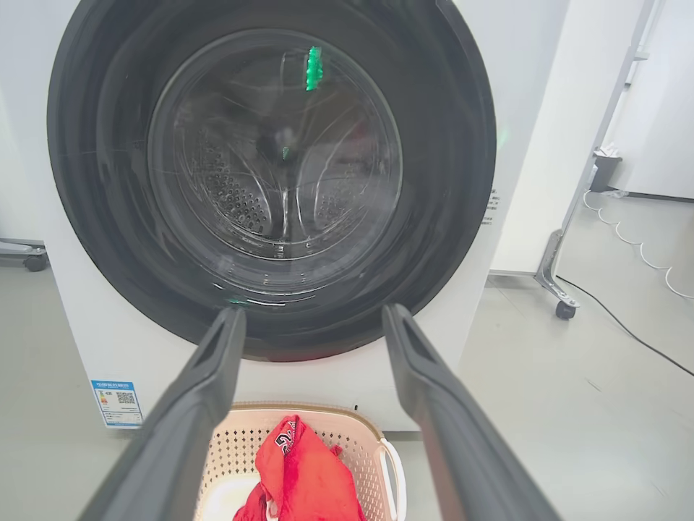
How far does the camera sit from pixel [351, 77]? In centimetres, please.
36.1 cm

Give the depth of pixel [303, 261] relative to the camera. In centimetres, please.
44.7 cm

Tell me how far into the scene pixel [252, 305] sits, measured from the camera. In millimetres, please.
425 mm

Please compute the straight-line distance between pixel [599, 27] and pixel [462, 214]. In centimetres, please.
81.2 cm

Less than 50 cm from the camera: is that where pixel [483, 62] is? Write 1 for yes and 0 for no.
1

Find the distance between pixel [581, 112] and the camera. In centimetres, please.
94.5 cm

